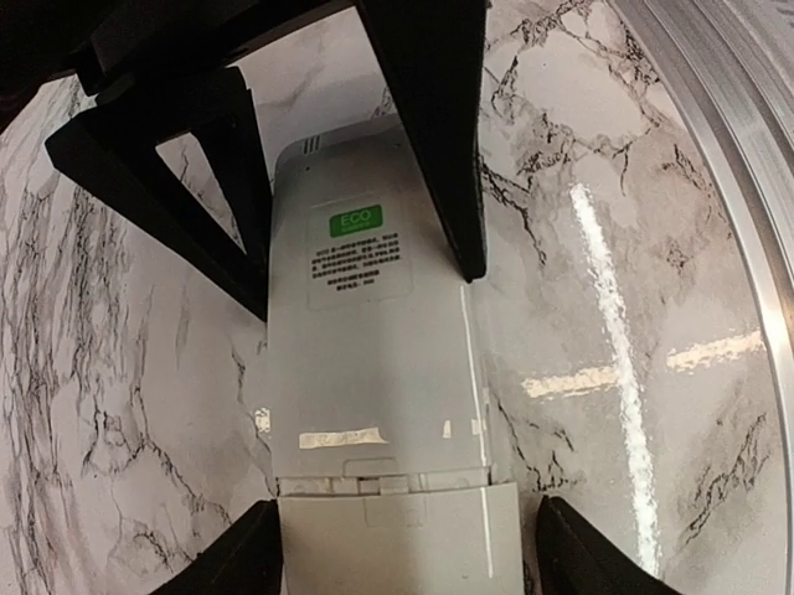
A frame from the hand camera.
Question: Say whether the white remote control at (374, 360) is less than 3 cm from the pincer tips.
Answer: no

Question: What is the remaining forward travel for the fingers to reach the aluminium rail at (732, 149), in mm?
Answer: 58 mm

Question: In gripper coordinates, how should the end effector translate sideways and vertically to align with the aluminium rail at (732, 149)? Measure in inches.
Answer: 4.5 in right, 3.6 in up

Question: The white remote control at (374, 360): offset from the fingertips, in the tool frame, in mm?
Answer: 8 mm left, 36 mm up, 20 mm forward

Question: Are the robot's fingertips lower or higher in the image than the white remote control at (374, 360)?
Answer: lower

